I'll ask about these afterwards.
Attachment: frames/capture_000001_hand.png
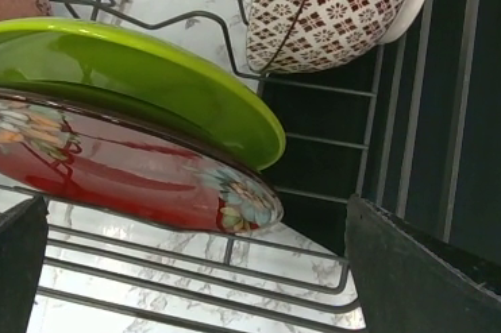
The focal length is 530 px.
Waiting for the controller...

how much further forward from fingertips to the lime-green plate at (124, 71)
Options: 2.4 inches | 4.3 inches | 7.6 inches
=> 2.4 inches
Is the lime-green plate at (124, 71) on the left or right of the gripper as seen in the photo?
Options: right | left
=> left
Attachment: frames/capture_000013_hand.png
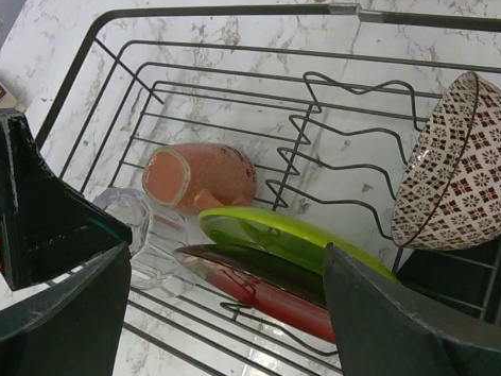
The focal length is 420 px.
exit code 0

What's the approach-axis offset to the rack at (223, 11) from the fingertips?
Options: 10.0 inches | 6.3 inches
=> 10.0 inches
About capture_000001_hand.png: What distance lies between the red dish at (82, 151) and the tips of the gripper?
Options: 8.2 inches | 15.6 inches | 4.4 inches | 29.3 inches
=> 4.4 inches
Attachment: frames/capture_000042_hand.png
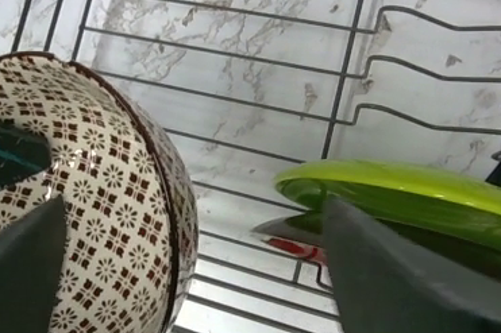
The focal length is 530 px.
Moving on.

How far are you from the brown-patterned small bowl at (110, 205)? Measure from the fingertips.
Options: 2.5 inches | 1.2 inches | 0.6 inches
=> 2.5 inches
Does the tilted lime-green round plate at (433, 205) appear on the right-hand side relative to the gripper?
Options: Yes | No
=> Yes
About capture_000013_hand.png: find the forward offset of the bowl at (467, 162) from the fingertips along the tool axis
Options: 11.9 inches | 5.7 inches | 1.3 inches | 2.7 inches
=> 2.7 inches
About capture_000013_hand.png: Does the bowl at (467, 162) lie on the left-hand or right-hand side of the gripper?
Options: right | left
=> right
